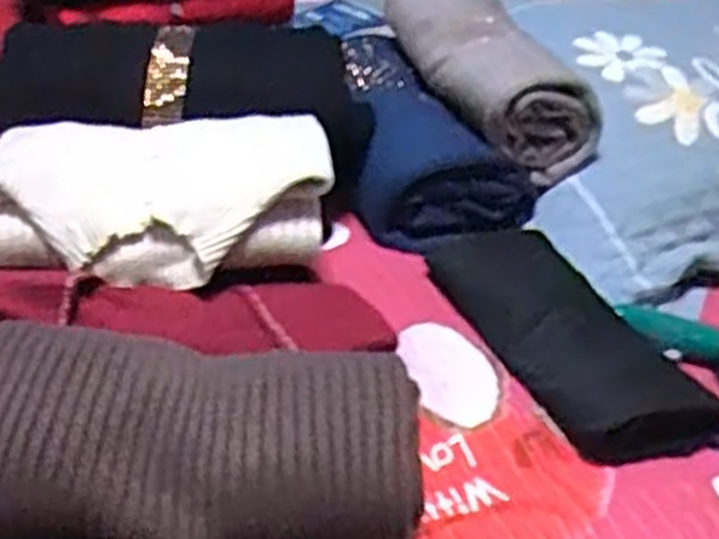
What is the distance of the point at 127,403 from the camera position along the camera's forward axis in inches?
20.06

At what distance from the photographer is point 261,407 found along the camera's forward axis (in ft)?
1.717

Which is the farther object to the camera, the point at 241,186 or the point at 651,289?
the point at 651,289

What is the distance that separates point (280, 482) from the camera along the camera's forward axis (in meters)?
0.515

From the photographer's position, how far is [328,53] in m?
0.840

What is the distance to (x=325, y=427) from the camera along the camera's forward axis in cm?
51.9

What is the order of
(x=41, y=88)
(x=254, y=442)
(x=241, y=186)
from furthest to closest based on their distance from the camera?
(x=41, y=88) → (x=241, y=186) → (x=254, y=442)

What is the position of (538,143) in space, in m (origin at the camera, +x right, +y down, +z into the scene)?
(0.147, -0.106, 0.864)

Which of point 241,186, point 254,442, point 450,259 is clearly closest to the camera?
point 254,442

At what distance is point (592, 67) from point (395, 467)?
0.569m

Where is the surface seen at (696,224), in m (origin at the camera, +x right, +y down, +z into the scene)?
(0.280, -0.037, 0.888)

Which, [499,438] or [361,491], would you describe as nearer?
[361,491]

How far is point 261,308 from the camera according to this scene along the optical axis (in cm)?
66.5

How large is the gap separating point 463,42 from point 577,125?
130 millimetres

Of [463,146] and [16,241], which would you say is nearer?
[16,241]

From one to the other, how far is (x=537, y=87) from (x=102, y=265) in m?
0.383

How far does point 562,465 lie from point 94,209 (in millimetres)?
365

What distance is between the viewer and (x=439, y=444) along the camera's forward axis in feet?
2.184

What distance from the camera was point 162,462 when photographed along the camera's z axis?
0.510m

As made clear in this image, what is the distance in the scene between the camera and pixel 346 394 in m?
0.528

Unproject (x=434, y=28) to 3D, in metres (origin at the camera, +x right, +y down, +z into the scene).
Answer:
(0.064, -0.220, 0.923)

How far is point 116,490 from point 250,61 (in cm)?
43.3

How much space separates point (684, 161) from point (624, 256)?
11.9cm
